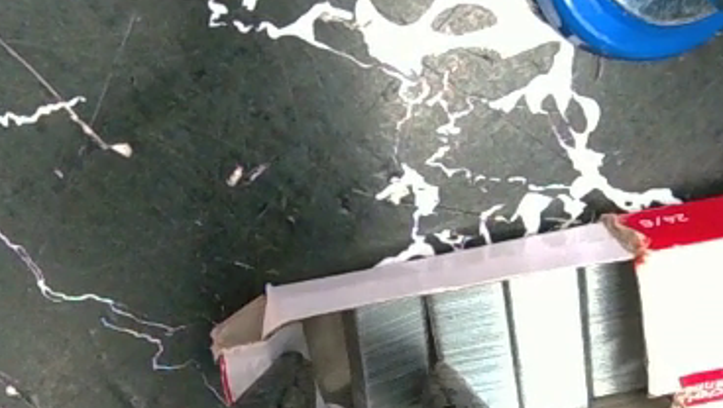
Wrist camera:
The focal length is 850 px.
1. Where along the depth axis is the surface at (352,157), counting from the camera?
approximately 13.8 centimeters
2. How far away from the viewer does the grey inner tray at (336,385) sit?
approximately 13.8 centimeters
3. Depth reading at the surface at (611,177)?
approximately 14.6 centimeters
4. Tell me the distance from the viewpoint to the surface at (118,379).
approximately 14.6 centimeters
